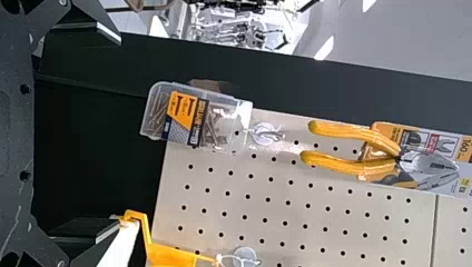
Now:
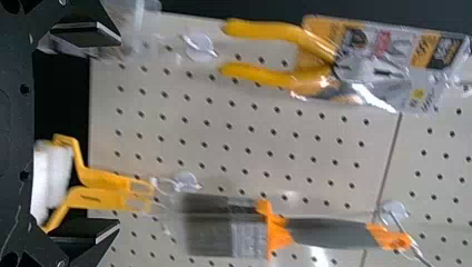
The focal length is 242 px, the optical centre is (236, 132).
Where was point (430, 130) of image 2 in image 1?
[465, 209]
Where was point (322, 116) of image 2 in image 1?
[369, 194]
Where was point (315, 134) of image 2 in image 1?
[365, 211]
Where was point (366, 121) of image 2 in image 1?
[409, 200]
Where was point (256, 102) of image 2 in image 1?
[313, 182]
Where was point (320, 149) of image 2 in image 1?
[370, 225]
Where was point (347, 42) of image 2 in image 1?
[405, 141]
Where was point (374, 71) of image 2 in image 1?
[431, 164]
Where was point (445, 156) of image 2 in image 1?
out of view
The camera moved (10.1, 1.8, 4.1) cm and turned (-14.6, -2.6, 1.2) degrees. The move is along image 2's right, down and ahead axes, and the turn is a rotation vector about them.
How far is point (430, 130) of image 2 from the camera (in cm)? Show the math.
Match in image 1: (465, 209)
Lens distortion: small
Without the rotation = (465, 209) rotated by (14.6, 2.6, -1.2) degrees = (477, 142)
Disparity in x = 477 - 430 = 47 px
Pixels from centre = 477 - 236 = 241 px
Depth = (focal length × move right - pixels from centre × move ahead) / disparity = (242 × 10.1 - 241 × 4.1) / 47 = (2444.2 - 988.1) / 47 = 1456.1 / 47 = 31.0 cm
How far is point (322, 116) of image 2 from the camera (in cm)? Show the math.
Match in image 1: (369, 194)
Lens distortion: small
Without the rotation = (369, 194) rotated by (14.6, 2.6, -1.2) degrees = (380, 129)
Disparity in x = 380 - 322 = 58 px
Pixels from centre = 380 - 236 = 144 px
Depth = (focal length × move right - pixels from centre × move ahead) / disparity = (242 × 10.1 - 144 × 4.1) / 58 = (2444.2 - 590.4) / 58 = 1853.8 / 58 = 32.0 cm
